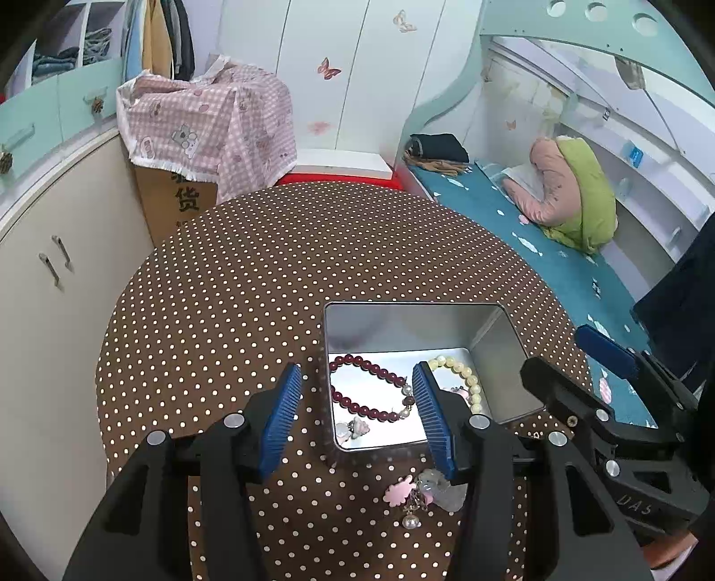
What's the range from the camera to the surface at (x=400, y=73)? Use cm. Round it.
Roughly 117 centimeters from the viewpoint.
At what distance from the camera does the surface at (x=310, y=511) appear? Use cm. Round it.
The surface at (x=310, y=511) sits about 14 centimeters away.
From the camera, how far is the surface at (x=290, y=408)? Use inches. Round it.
The surface at (x=290, y=408) sits about 4 inches away.
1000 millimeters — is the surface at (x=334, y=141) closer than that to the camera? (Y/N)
N
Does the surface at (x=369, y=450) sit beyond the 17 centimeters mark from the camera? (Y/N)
N
